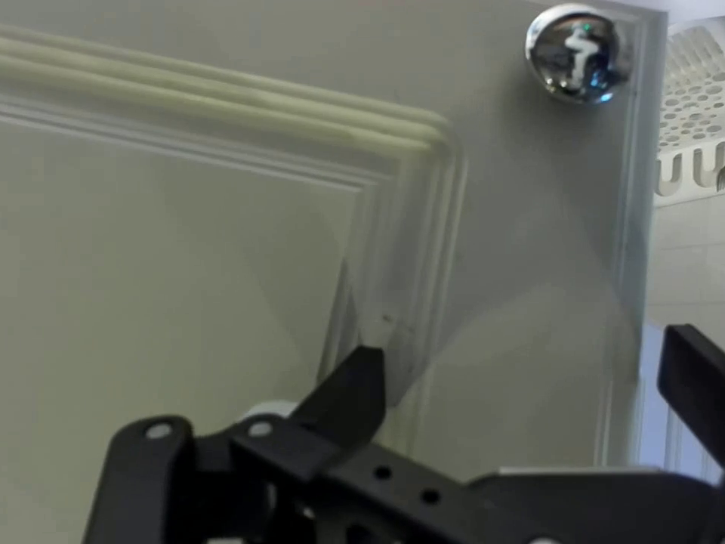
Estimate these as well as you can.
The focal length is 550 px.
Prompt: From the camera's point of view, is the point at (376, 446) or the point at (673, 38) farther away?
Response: the point at (673, 38)

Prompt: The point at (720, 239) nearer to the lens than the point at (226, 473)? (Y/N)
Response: N

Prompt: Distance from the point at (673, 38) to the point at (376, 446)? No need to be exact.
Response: 0.81 m

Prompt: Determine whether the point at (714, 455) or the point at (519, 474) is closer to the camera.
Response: the point at (519, 474)

